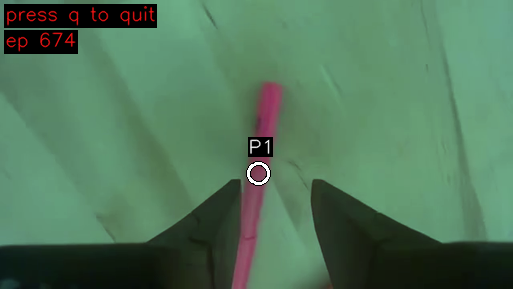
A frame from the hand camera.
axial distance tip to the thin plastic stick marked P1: 0.018 meters
